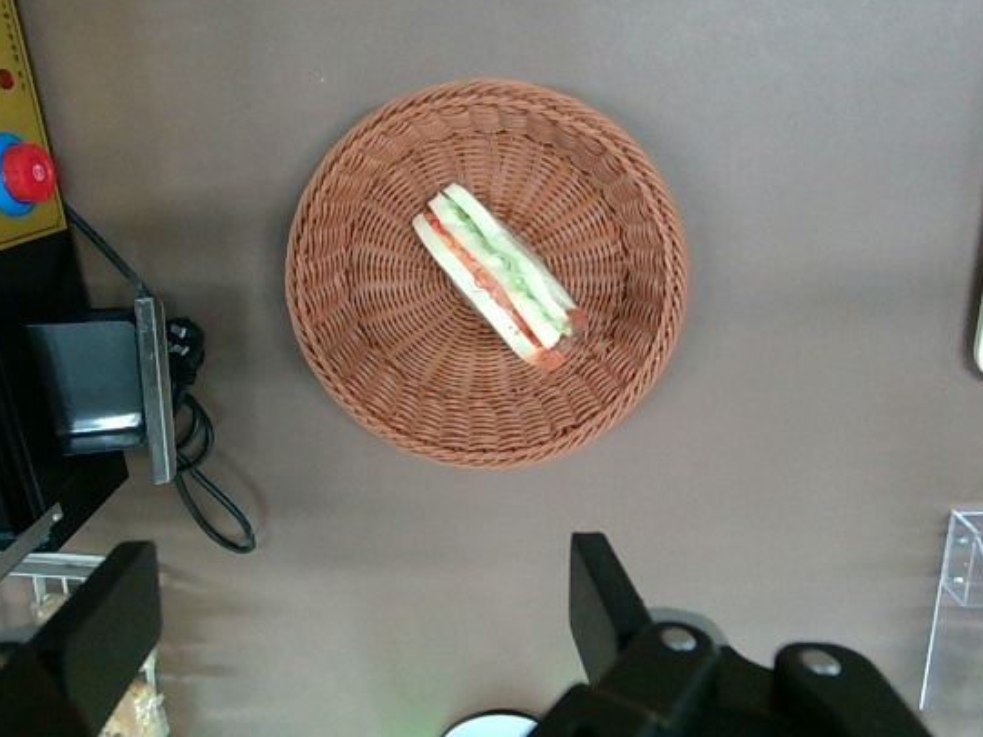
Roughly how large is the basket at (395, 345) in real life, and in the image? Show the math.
Real size ≈ 29.0 cm
Opposite edges: (286, 273), (685, 273)
Apparent size = 685 − 286 = 399 px
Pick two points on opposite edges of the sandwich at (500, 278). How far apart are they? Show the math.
Real size ≈ 5.3 cm
Opposite edges: (473, 302), (531, 251)
Apparent size = √((531 − 473)² + (302 − 251)²) = 77 px
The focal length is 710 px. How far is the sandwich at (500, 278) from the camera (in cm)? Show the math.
Distance = focal length × real size ÷ apparent size = 710 × 5.3 ÷ 77 = 48.9 cm
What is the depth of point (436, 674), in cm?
69.8
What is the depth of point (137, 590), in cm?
13.3
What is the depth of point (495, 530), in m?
0.644
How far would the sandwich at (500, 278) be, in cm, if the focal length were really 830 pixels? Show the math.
Distance = focal length × real size ÷ apparent size = 830 × 5.3 ÷ 77 = 57.1 cm
